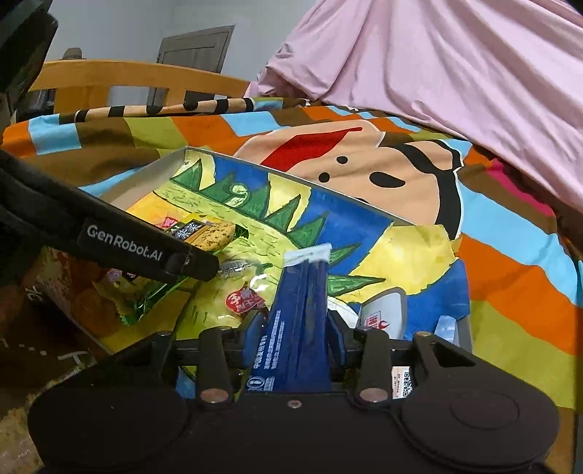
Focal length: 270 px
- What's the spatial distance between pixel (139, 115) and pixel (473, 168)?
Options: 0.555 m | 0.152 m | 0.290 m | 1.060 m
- 0.555 m
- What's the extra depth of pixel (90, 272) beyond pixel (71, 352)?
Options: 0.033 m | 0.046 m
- 0.033 m
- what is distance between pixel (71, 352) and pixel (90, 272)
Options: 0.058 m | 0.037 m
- 0.058 m
